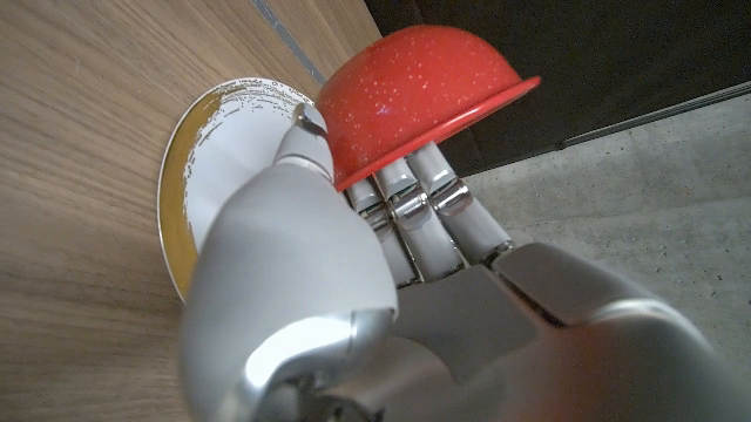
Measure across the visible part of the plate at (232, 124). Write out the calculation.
Actual size ≈ 15.9 cm
Edges: (161, 241), (266, 80)
Size in the image = √((266 − 161)² + (241 − 80)²) = 192 px
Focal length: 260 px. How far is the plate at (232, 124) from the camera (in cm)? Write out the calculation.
Depth = focal length × actual size / size in the image = 260 × 15.9 / 192 = 21.5 cm
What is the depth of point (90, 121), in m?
0.153
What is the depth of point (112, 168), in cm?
15.9
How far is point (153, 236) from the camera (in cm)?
17.2
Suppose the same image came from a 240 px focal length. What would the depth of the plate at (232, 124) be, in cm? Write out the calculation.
Depth = focal length × actual size / size in the image = 240 × 15.9 / 192 = 19.9 cm
